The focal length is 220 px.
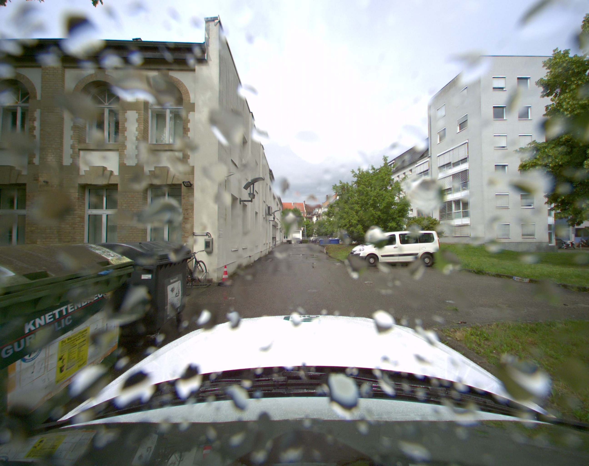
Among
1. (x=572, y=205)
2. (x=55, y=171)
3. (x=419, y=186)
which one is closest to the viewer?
(x=55, y=171)

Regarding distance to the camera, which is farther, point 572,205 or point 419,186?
point 419,186

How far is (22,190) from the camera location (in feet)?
25.4

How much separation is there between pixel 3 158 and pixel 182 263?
9.26 meters

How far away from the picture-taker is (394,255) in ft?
39.1

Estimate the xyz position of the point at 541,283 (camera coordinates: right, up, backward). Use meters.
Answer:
(7.52, -1.57, -6.81)

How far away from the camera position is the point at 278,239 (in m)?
39.9

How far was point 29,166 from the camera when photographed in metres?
7.28

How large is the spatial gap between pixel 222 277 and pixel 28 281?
589 centimetres

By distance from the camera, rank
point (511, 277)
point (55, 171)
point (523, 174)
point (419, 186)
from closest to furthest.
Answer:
point (55, 171)
point (511, 277)
point (523, 174)
point (419, 186)

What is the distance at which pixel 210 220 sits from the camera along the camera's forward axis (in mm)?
7281

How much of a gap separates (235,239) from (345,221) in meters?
11.9

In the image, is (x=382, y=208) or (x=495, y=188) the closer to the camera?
(x=382, y=208)

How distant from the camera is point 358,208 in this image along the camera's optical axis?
2064cm

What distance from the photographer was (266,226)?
20.8 m

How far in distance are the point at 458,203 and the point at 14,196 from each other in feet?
114

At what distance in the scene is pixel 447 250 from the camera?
688 inches

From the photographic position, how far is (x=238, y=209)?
397 inches

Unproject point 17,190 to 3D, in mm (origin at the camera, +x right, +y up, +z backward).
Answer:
(-9607, 1383, -7532)

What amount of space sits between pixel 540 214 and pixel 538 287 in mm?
24943

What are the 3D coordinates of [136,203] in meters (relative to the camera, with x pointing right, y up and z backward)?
(-5.39, 0.92, -7.35)

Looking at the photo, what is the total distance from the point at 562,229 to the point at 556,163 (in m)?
43.3

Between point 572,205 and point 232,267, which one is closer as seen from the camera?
point 232,267
